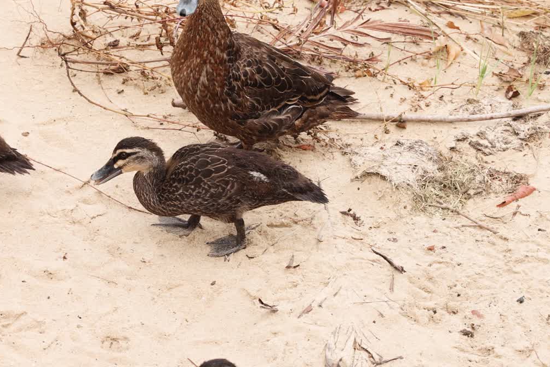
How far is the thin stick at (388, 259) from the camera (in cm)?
493.4
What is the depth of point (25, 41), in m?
6.36
